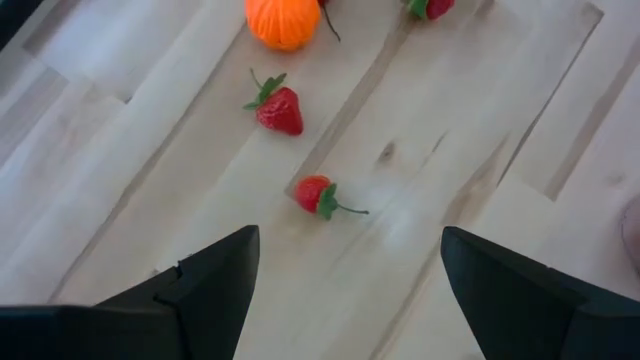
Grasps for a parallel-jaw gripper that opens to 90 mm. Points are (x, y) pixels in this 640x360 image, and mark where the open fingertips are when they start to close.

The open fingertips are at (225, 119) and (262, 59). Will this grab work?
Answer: No

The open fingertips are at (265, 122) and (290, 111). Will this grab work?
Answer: No

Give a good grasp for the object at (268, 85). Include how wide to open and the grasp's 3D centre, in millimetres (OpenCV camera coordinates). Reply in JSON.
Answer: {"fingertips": [[240, 128], [314, 105]], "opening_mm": 56, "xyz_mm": [-32, -48, 233]}

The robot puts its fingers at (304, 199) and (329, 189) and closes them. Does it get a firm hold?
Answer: No

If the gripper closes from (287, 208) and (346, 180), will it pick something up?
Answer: Yes

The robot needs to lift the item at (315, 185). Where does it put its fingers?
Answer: [[290, 217], [349, 180]]

